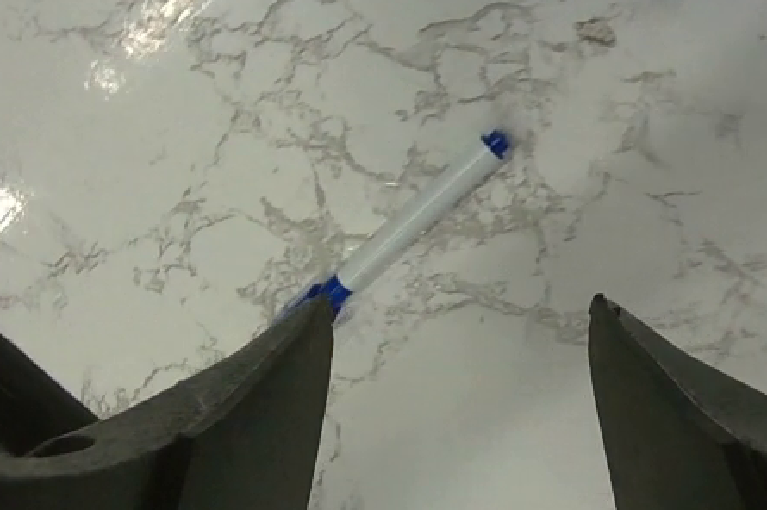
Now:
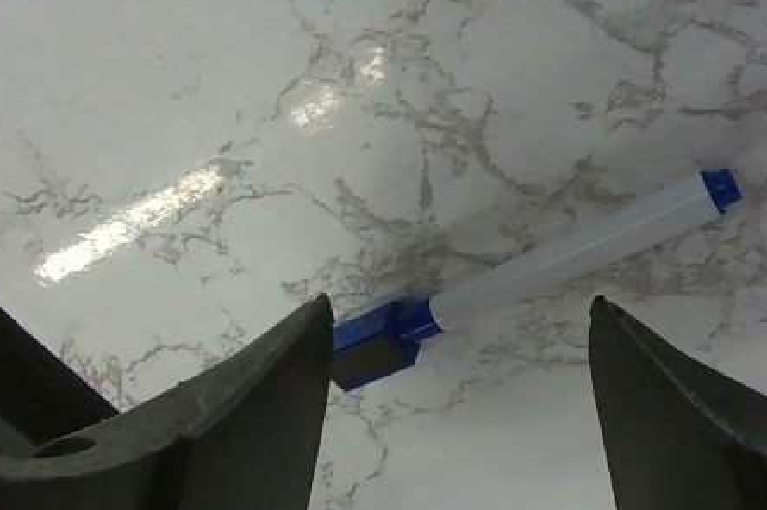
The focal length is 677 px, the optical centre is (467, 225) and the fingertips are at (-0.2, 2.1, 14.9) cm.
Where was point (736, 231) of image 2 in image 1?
[523, 175]
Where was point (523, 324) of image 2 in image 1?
[408, 283]
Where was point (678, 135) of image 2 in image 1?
[463, 118]
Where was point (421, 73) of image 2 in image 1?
[300, 113]
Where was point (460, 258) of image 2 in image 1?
[354, 239]
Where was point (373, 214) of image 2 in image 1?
[289, 219]
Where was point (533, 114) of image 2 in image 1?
[373, 124]
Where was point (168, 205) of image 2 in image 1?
[152, 245]
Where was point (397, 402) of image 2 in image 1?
[337, 377]
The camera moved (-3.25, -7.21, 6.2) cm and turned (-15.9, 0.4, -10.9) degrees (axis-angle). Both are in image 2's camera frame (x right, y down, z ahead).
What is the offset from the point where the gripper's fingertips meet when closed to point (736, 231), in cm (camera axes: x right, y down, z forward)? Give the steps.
Same point in image 1: (523, 175)
Lens distortion: small
With the camera's turn undone = (523, 175) rotated by (15.9, -0.4, 10.9) degrees = (549, -10)
Disparity in y = -10 - 231 = -241 px
Pixels from centre = -10 - 225 = -235 px
Depth = (focal length * move down - pixels from centre * move ahead) / disparity = (677 * (-7.21) - (-235) * 6.2) / (-241) = (-4881.17 - (-1457)) / (-241) = -3424.17 / (-241) = 14.2 cm
Right of the camera = (x - centre x) * depth / focal length = (736 - 467) * 14.2 / 677 = 5.6 cm
Down from the camera = (y - centre y) * depth / focal length = (231 - 225) * 14.2 / 677 = 0.1 cm
Offset = (right, down, depth) - fingertips = (5.6, 0.1, 14.2) - (-0.2, 2.1, 14.9) = (5.8, -2.0, -0.7) cm
Between the fingers? no
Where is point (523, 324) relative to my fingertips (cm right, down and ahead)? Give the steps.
Same point in image 1: (408, 283)
Lens distortion: small
With the camera's turn undone = (408, 283) rotated by (15.9, -0.4, 10.9) degrees = (410, 81)
Disparity in y = 81 - 324 = -243 px
Pixels from centre = 81 - 225 = -144 px
Depth = (focal length * move down - pixels from centre * move ahead) / disparity = (677 * (-7.21) - (-144) * 6.2) / (-243) = (-4881.17 - (-892.8)) / (-243) = -3988.37 / (-243) = 16.4 cm
Right of the camera = (x - centre x) * depth / focal length = (523 - 467) * 16.4 / 677 = 1.4 cm
Down from the camera = (y - centre y) * depth / focal length = (324 - 225) * 16.4 / 677 = 2.4 cm
Offset = (right, down, depth) - fingertips = (1.4, 2.4, 16.4) - (-0.2, 2.1, 14.9) = (1.6, 0.3, 1.5) cm
Between the fingers? maybe
